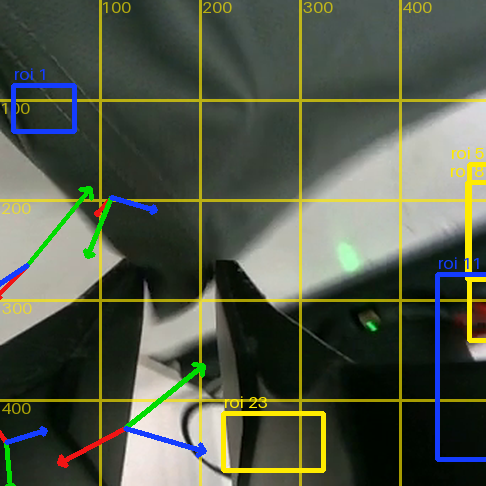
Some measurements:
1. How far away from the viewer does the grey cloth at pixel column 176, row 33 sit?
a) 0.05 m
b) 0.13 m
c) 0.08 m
b
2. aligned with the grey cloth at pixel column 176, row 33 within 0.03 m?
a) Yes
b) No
b
